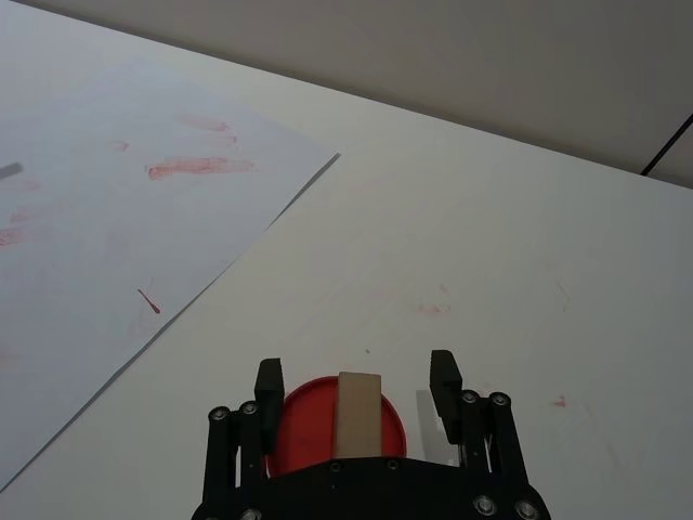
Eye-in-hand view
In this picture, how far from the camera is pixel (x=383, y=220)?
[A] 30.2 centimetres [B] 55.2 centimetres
A
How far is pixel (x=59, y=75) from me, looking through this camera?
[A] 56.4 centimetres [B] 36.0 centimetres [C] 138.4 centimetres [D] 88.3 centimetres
B
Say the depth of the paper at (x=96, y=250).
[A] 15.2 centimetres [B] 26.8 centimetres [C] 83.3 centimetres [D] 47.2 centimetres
B
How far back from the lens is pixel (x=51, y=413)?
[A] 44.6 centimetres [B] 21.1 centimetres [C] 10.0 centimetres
B
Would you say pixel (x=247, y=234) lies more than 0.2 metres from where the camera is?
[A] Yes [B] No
A
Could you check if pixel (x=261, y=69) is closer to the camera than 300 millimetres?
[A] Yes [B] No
B
